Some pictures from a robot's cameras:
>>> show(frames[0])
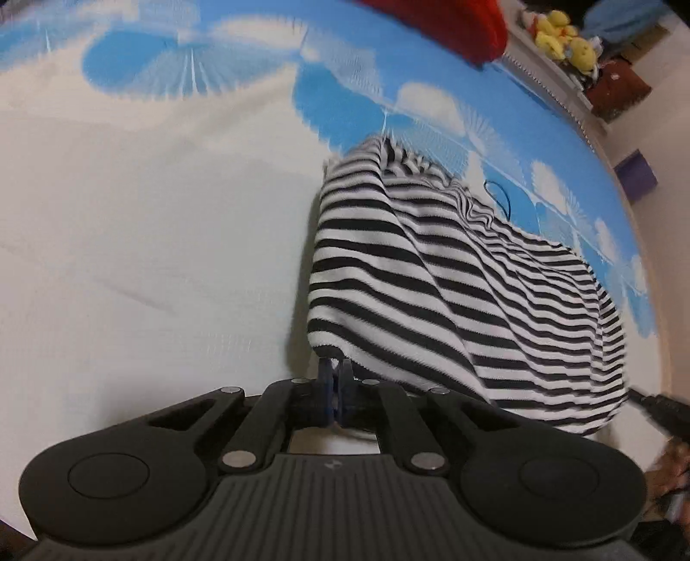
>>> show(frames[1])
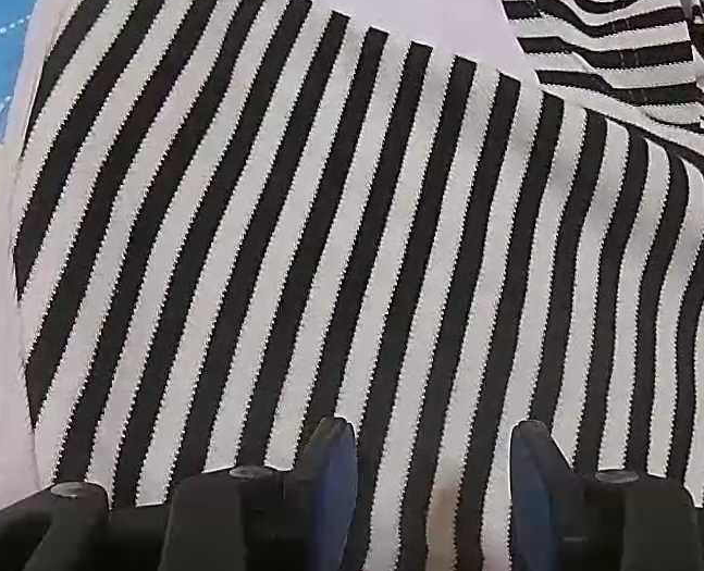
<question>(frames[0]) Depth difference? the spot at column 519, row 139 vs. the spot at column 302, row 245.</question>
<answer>0.289 metres</answer>
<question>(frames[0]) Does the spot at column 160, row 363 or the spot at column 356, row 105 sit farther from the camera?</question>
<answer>the spot at column 356, row 105</answer>
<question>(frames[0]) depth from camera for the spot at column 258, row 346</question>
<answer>0.202 metres</answer>
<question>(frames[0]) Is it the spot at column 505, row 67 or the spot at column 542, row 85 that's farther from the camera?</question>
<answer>the spot at column 542, row 85</answer>
